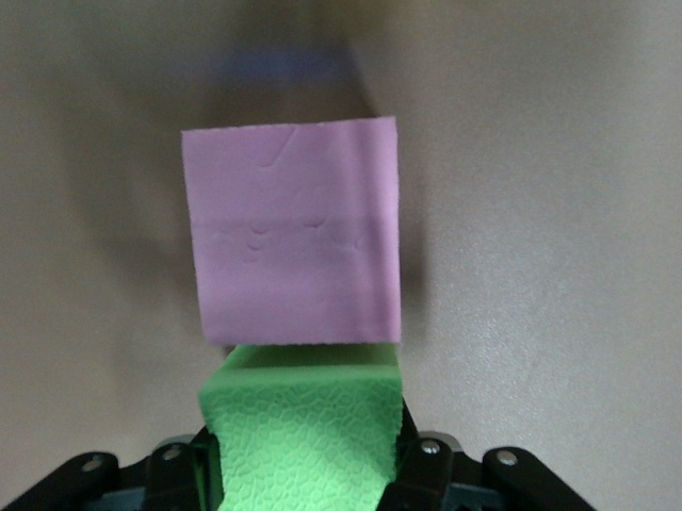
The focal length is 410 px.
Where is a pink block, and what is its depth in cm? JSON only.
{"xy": [294, 201], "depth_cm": 11.2}
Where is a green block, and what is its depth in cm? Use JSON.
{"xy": [304, 419], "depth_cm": 11.8}
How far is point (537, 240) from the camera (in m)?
0.17
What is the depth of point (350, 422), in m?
0.12
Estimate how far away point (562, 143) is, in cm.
15.8
